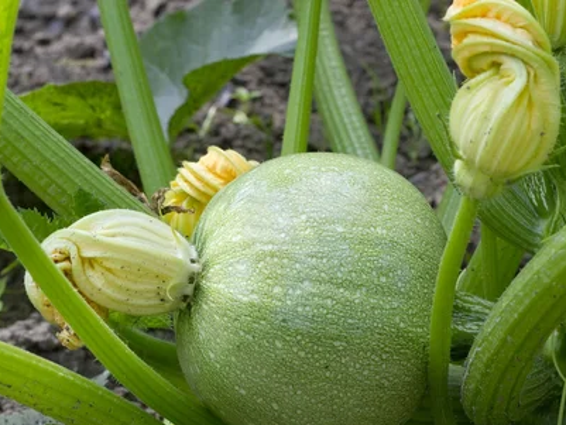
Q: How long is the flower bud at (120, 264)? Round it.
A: about 3 inches
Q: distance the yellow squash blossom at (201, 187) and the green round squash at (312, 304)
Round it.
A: about 4 inches
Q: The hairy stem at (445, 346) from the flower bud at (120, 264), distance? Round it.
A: about 5 inches
